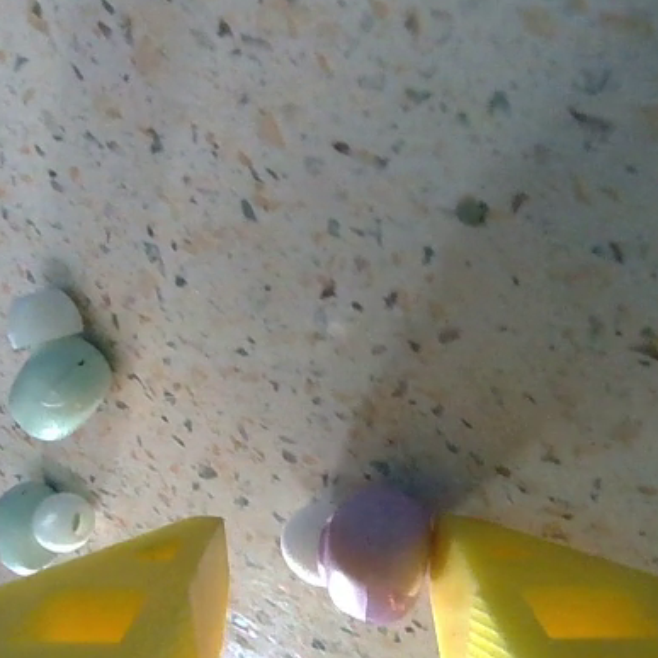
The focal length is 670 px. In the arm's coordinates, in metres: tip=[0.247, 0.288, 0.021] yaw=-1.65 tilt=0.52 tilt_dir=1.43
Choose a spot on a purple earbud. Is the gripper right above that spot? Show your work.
Purple earbud: pixel (376, 551)
Going straight down, the gripper lands at: (328, 551)
Offset right in the image ≈ 0.007 m
Offset up in the image ≈ 0.003 m
Image right, in the arm's axes = (cos(yaw), sin(yaw)) = (cos(-1.65), sin(-1.65)) = (-0.079, -0.997)
Image up, in the arm's axes = (-sin(yaw), cos(yaw)) = (0.997, -0.079)
Move = offset right × image right + offset up × image up = 0.007 × (-0.079, -0.997) + 0.003 × (0.997, -0.079) = (0.002, -0.007) m
Target = tip + move = (0.247, 0.288) + (0.002, -0.007) = (0.249, 0.281) m
Length of the move = √(0.002² + (-0.007)²) = 0.007 m
Lined up (within 0.02 m)? 0.007 < 0.02, so yes
